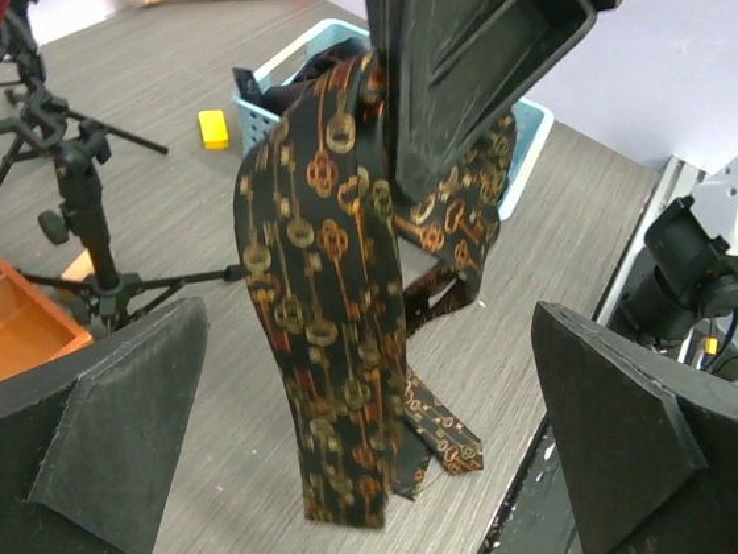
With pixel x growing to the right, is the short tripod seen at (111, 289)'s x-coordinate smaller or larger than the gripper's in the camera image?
Smaller
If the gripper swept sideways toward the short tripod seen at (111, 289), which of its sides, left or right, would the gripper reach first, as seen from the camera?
Right
